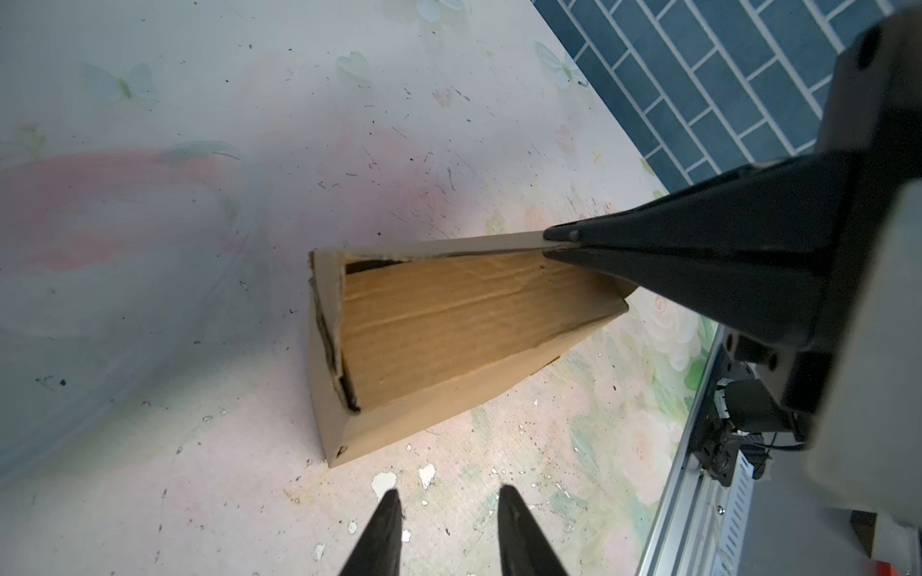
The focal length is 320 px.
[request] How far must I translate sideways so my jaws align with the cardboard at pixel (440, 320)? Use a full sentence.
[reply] In the left-right direction, the cardboard at pixel (440, 320) is displaced from the claw by 0.2 cm to the left.
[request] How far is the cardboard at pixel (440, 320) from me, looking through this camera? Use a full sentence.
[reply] Measured from the camera, the cardboard at pixel (440, 320) is 12.5 cm away.
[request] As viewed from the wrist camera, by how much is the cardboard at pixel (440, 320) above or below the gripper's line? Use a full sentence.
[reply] In the eye-in-hand camera, the up/down gap between the gripper's aim and the cardboard at pixel (440, 320) is 3.0 cm up.
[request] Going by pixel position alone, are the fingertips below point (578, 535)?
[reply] No.
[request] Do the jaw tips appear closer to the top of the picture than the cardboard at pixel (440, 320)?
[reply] No.
